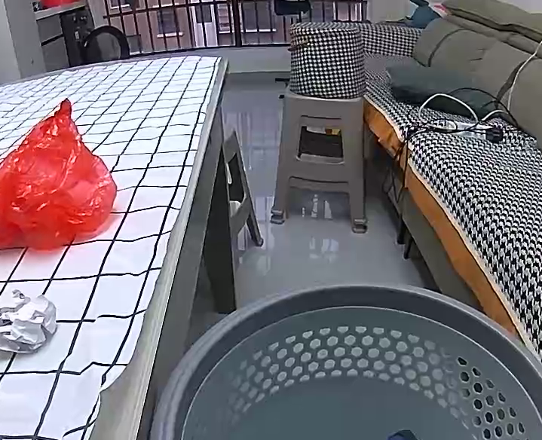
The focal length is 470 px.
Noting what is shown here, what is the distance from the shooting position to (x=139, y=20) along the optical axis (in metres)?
3.716

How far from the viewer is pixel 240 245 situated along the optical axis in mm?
1678

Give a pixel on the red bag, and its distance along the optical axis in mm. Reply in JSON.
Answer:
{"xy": [50, 186], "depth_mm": 332}

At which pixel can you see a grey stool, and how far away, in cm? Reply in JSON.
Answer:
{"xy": [322, 160], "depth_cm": 173.5}

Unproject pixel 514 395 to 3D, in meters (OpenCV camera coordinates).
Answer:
(0.179, 0.113, 0.282)

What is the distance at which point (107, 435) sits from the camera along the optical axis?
199 millimetres

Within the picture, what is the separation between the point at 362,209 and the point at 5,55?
197.8 cm

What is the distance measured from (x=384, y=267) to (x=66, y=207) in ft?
4.470

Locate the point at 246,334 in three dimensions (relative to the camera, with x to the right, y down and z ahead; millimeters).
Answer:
(-16, 78, 311)

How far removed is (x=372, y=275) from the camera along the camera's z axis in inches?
60.88

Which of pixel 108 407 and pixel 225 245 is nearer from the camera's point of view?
pixel 108 407

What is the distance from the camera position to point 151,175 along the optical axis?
18.12 inches

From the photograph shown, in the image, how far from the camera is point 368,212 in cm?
190.2

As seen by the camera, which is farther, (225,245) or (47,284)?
(225,245)

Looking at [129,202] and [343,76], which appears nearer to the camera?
[129,202]

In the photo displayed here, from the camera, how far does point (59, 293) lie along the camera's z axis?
11.79 inches

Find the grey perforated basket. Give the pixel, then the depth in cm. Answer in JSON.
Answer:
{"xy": [359, 333], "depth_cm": 35.3}

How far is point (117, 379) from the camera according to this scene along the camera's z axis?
0.711 ft

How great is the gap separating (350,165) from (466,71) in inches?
36.44

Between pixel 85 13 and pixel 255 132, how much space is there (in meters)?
1.853
